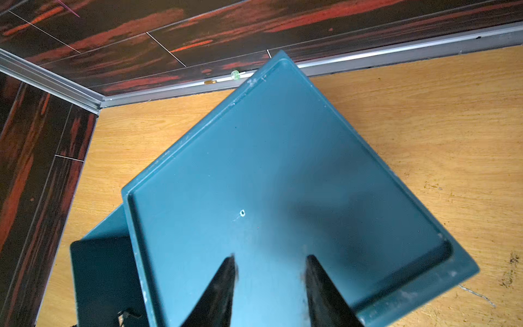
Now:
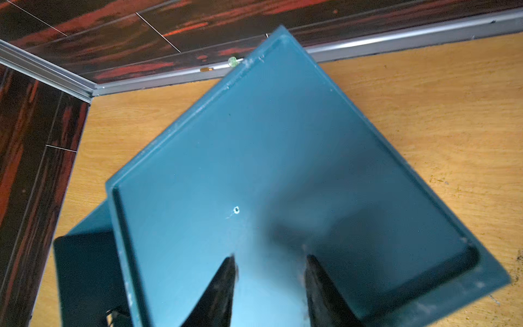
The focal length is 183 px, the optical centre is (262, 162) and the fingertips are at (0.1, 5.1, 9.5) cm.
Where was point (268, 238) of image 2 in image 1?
[270, 238]
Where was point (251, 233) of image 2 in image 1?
[254, 234]
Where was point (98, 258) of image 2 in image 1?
[111, 261]
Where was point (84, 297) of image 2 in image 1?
[98, 298]
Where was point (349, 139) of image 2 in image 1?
[339, 148]
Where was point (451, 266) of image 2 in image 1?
[430, 259]
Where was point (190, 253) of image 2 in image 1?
[199, 254]
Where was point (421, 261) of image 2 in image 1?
[404, 255]
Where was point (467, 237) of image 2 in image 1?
[442, 233]
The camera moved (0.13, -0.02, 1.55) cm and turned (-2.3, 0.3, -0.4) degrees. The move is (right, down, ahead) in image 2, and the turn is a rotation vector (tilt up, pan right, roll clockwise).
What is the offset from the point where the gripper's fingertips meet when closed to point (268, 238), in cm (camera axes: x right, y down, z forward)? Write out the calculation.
In image 1: (270, 238)
Lens distortion: small
With the camera's turn undone = (270, 238) rotated by (2.3, -0.3, 0.4) degrees = (268, 230)
Parallax in y = 230 − 238 = -8 px, too small to triangulate
Estimated depth ≈ 11.4 cm
Right of the camera ≈ 0.4 cm
Down from the camera ≈ 4.4 cm
From the fingertips = (right, down, depth) − fingertips = (0.4, 4.4, 11.4) − (0.1, 5.1, 9.5) = (0.3, -0.7, 1.9) cm
Between the fingers? no
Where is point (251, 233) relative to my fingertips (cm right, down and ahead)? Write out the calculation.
In image 1: (254, 234)
Lens distortion: small
With the camera's turn undone = (254, 234) rotated by (2.3, -0.3, 0.4) degrees = (253, 226)
Parallax in y = 226 − 233 = -7 px, too small to triangulate
Estimated depth ≈ 11.9 cm
Right of the camera ≈ -0.7 cm
Down from the camera ≈ 4.3 cm
From the fingertips = (right, down, depth) − fingertips = (-0.7, 4.3, 11.9) − (0.1, 5.1, 9.5) = (-0.8, -0.8, 2.4) cm
Between the fingers? no
